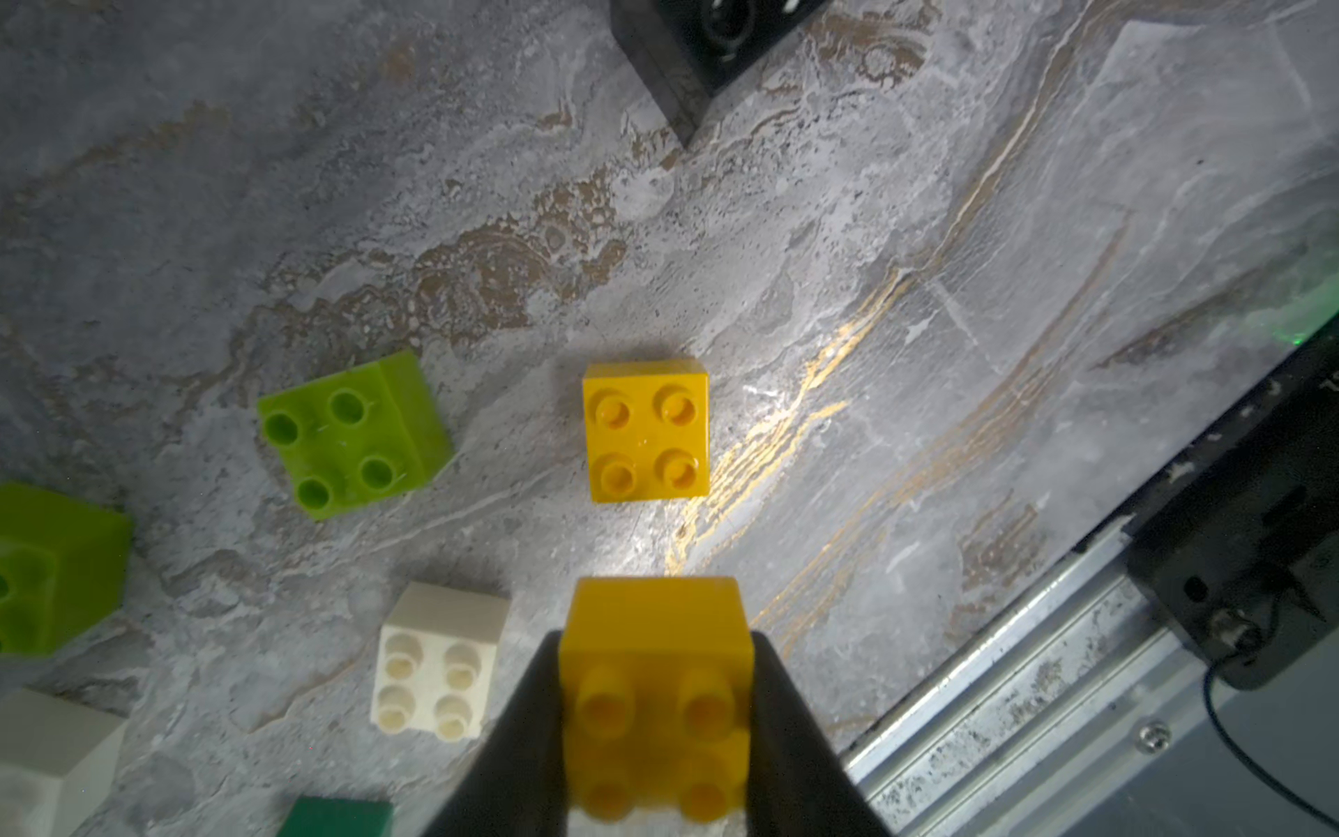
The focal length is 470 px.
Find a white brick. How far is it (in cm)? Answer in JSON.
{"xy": [443, 626], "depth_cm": 13.4}
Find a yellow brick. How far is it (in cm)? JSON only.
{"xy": [648, 416], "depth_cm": 11.6}
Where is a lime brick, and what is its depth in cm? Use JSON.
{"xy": [356, 431], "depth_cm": 11.5}
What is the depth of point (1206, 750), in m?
0.179
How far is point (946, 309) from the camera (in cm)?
13.4
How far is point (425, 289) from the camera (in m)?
0.125
